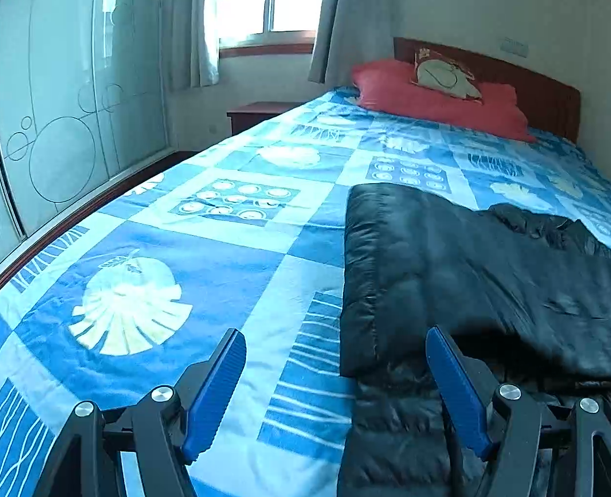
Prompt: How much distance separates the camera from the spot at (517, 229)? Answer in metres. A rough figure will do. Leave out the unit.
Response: 0.35

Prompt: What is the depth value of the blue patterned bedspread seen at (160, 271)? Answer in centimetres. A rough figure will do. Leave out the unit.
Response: 30

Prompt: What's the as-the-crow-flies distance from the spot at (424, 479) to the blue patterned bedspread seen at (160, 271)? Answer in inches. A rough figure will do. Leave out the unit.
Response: 12

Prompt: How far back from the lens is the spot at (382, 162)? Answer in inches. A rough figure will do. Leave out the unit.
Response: 24

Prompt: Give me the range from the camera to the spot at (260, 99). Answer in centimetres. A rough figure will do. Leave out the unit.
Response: 181

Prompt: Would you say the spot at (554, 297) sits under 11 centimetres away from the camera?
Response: no

